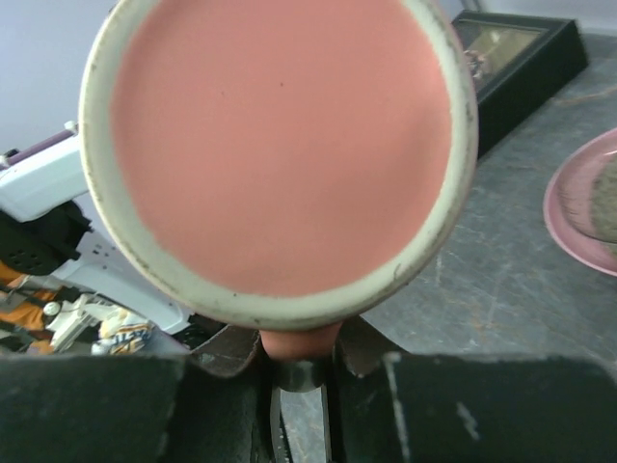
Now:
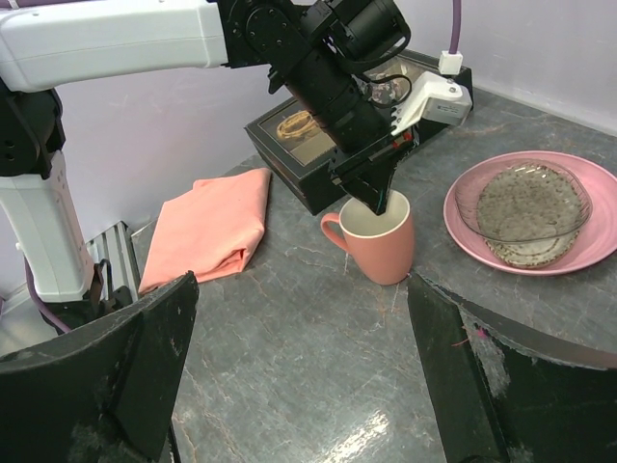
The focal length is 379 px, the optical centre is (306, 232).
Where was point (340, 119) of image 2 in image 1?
moved
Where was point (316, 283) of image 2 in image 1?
[409, 296]
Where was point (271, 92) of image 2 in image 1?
moved
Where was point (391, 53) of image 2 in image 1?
moved
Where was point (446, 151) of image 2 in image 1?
[553, 128]
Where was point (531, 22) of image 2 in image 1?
out of view
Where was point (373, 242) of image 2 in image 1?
moved
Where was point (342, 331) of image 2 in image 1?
[435, 348]
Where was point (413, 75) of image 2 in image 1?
[502, 45]
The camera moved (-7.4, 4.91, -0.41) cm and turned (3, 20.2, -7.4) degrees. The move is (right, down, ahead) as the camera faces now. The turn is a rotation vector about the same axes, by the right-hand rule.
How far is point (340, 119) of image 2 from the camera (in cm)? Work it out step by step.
Same point in image 1: it moved, so can't triangulate
Depth by eye ≈ 37.4 cm
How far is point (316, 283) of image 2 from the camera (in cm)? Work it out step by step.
Same point in image 1: (409, 296)
Lens distortion: small
Without the rotation = (409, 296) rotated by (-3, -20.2, 7.4) degrees = (263, 319)
Shift in x = 263 − 316 = -53 px
Pixels from centre = 263 − 306 = -43 px
Depth = (focal length × move right − pixels from centre × move ahead) ÷ shift = (379 × (-7.4) − (-43) × (-0.41)) ÷ (-53) = (-2804.6 − 17.63) ÷ (-53) = -2822.23 ÷ (-53) = 53.2 cm
